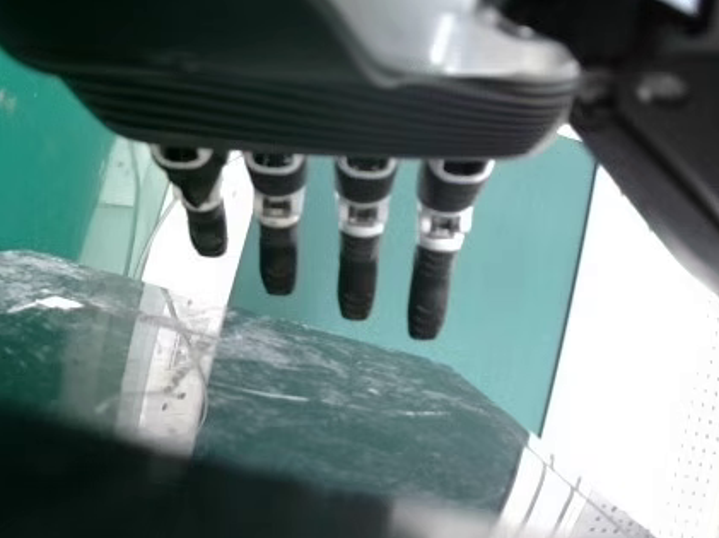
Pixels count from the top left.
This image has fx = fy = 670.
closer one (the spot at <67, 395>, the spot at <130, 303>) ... The spot at <67, 395>.
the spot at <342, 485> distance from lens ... 0.15 meters.
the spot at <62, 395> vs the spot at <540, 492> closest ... The spot at <62, 395>.
